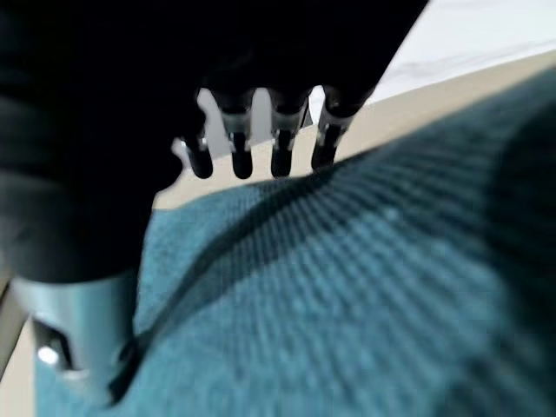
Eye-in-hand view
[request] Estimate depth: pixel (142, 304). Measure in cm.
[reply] It's about 9.5 cm away.
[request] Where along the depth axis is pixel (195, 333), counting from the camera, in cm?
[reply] Estimated at 6.9 cm.
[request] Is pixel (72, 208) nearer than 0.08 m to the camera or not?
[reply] yes
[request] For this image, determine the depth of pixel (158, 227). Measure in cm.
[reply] 15.6 cm or so.
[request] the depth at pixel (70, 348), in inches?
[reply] Close to 2.5 in.
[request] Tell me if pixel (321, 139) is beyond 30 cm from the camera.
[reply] no
